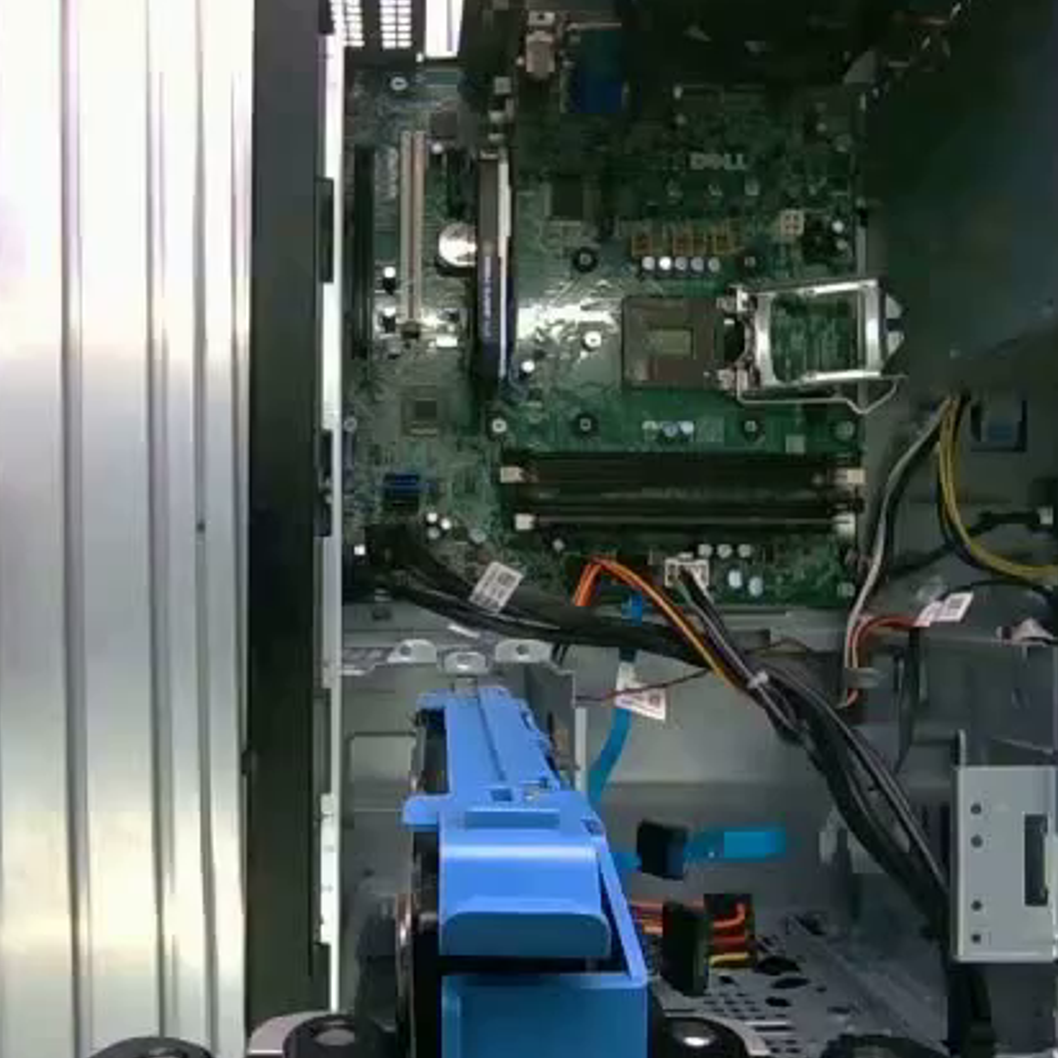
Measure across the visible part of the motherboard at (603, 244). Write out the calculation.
Actual span ≈ 22.3 cm
Endpoints: (603, 26), (603, 550)
Span in pixels = 550 - 26 = 524 px
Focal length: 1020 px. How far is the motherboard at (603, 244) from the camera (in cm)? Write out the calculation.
Distance = focal length · actual span / span in pixels = 1020 · 22.3 / 524 = 43.4 cm
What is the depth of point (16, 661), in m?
0.472
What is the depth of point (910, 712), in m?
0.389
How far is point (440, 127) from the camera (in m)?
0.459
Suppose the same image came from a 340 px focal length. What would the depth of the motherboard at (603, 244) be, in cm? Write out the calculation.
Distance = focal length · actual span / span in pixels = 340 · 22.3 / 524 = 14.5 cm
